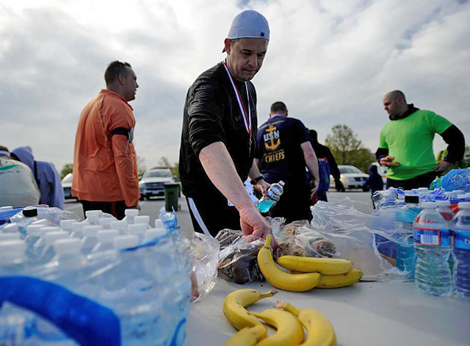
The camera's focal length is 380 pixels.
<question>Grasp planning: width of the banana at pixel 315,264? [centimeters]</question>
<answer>3.1 cm</answer>
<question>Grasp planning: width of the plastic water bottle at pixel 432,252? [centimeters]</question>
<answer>7.5 cm</answer>
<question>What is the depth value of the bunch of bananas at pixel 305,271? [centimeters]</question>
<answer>83.4 cm</answer>
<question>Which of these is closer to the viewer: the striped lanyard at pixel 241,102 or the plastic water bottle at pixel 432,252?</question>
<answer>The plastic water bottle</answer>
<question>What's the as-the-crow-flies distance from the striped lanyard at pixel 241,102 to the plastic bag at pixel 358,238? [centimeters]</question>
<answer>54.3 cm</answer>
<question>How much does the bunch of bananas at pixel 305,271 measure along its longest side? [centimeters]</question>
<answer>22.7 cm</answer>
